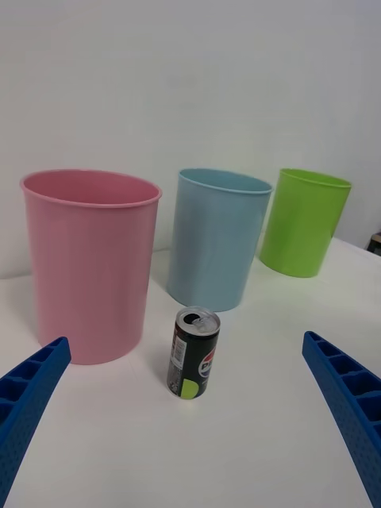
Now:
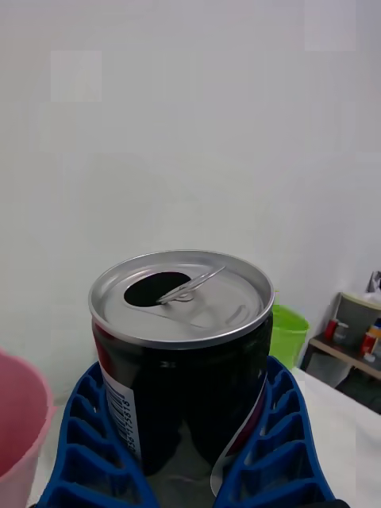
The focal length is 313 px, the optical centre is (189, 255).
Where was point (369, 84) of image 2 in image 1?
out of view
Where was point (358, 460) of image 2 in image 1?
out of view
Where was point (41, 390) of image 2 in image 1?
[152, 191]
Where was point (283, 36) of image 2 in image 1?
out of view
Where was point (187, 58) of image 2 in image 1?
out of view
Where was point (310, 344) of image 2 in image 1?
[372, 239]
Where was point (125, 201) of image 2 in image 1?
[190, 88]
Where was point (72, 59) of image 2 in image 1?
out of view
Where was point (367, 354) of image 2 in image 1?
out of view
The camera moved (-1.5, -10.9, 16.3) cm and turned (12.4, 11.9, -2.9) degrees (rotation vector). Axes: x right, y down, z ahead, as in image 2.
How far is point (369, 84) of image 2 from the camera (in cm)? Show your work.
In image 1: out of view, so can't triangulate
Estimated depth ~ 101.7 cm
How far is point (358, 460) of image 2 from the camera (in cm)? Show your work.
In image 1: out of view, so can't triangulate
Estimated depth ~ 56.4 cm
